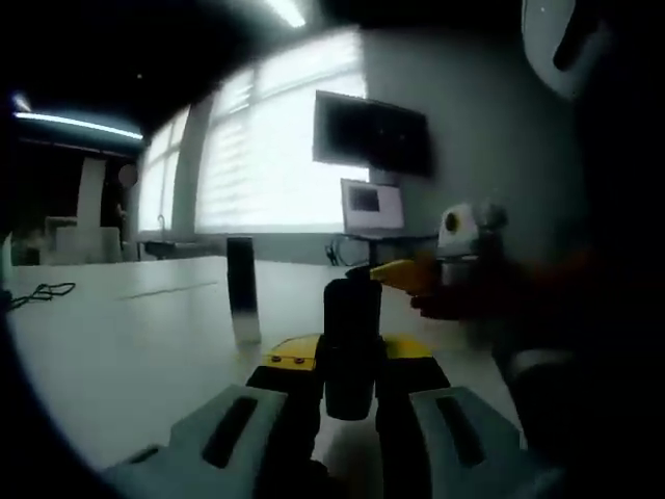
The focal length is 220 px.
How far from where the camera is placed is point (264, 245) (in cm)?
153.3

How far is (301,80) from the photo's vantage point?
55.39 inches

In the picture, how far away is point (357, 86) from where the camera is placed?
1.23 m

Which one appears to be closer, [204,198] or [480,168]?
[480,168]

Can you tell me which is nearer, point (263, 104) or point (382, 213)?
point (382, 213)

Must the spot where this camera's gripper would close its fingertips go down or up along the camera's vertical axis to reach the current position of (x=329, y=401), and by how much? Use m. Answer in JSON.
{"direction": "down", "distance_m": 0.036}

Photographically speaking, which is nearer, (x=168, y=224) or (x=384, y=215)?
(x=384, y=215)

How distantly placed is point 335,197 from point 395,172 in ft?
1.43

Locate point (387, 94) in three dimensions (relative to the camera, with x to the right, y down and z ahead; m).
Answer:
(0.292, -0.932, 1.138)

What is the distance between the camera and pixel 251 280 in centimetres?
22.9

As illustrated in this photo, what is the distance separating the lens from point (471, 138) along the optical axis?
94.1cm

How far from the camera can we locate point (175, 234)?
6.821ft

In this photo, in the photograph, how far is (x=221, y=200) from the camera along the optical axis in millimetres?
1727

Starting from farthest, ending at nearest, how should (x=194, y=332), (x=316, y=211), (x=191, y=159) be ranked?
(x=191, y=159) → (x=316, y=211) → (x=194, y=332)

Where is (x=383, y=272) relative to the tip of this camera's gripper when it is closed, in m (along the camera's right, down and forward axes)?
(0.037, -0.026, 0.050)

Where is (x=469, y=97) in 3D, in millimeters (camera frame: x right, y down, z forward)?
(749, -846, 913)

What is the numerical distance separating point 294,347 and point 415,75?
5.060 feet

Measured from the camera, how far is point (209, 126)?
184.8cm

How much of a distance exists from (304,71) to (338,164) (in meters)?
1.19

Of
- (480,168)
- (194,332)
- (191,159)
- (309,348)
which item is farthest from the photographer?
(191,159)

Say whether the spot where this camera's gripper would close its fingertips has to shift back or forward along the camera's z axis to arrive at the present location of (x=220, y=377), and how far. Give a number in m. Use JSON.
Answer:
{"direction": "forward", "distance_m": 0.031}

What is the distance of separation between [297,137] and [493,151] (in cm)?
126.1

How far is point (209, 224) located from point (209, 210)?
0.13 meters

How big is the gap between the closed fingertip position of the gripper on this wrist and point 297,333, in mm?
173

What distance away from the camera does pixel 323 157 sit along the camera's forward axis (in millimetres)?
913

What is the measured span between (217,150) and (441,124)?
6.329 feet

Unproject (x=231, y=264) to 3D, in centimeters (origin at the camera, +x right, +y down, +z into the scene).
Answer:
(-11.9, 2.4, 21.9)
